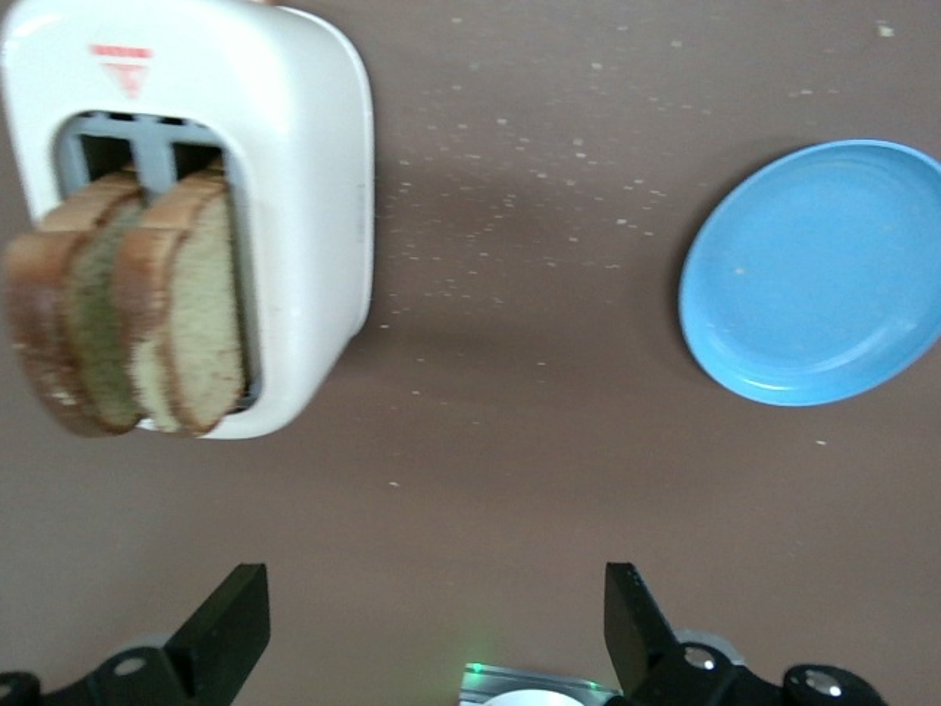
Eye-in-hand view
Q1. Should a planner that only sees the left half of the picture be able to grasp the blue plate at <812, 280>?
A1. No

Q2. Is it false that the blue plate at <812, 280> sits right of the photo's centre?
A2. No

